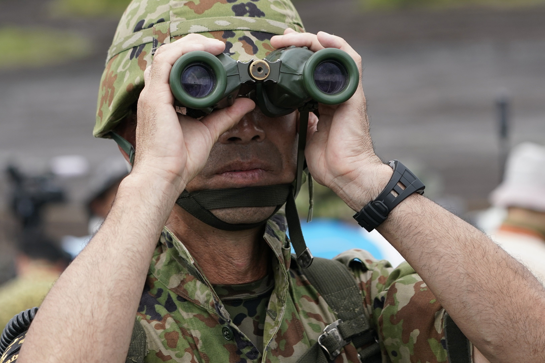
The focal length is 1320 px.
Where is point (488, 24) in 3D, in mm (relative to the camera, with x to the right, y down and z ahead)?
(5107, -3726, 31385)

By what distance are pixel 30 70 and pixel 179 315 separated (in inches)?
1380

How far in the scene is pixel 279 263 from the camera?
4.13 metres

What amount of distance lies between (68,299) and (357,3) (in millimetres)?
31545

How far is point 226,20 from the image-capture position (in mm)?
4455

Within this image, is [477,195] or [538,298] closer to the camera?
[538,298]

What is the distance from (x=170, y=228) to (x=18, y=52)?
35.3 m

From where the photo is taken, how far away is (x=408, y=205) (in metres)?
3.70

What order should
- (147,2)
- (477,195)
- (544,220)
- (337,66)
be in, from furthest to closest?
1. (477,195)
2. (544,220)
3. (147,2)
4. (337,66)

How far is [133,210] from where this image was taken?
11.1 ft

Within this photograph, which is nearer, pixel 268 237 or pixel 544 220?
pixel 268 237

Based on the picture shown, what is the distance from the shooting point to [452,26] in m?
31.9

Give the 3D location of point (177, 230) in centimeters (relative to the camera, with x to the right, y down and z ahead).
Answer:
(-31, 16, 425)

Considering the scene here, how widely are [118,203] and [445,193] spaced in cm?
2117

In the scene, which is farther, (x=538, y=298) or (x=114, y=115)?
(x=114, y=115)

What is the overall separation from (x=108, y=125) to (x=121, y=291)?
1.38 metres

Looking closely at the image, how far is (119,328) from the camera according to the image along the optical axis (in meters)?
3.16

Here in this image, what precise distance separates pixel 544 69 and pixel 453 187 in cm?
580

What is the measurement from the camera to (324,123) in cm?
408

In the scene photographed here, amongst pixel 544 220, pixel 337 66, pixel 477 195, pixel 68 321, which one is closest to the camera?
pixel 68 321

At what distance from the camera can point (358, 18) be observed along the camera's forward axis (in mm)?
33484

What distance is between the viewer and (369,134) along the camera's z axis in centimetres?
394

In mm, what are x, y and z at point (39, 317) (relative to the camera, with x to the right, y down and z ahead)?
(-560, 328, 3174)
